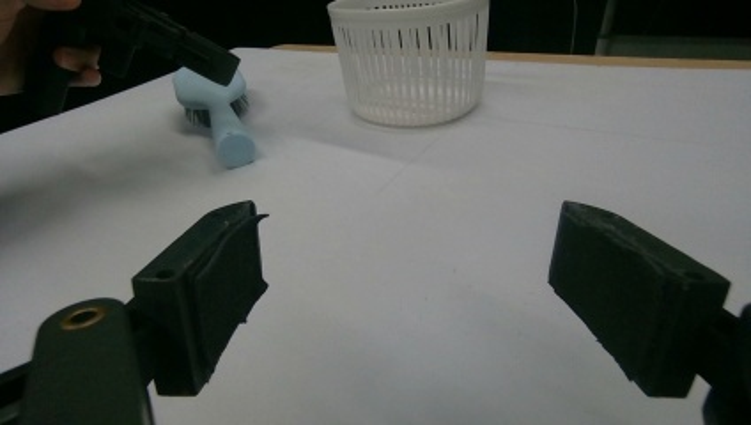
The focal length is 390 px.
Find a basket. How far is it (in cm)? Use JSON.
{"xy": [410, 43], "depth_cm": 27.9}
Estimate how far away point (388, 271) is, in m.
0.198
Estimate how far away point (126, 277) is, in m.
0.223
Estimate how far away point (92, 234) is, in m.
0.264
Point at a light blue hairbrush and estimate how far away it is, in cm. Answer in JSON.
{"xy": [215, 103], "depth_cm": 36.6}
